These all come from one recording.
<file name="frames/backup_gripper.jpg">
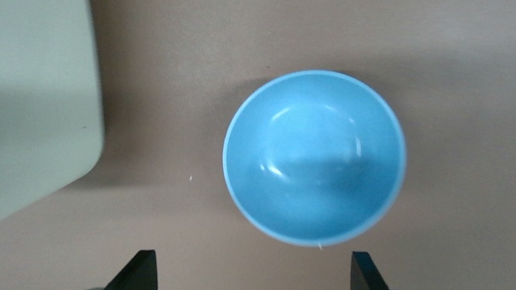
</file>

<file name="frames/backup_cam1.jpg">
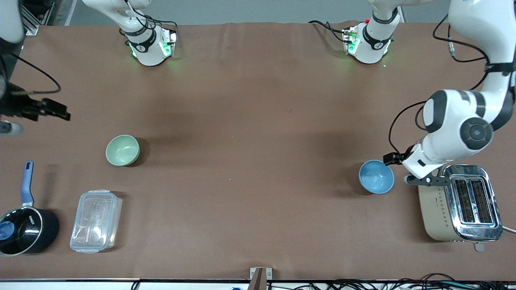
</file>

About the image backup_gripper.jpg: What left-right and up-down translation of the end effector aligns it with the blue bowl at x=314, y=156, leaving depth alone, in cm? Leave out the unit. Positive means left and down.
(-4.4, -4.3)
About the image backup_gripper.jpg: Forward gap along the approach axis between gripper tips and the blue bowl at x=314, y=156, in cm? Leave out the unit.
12.1
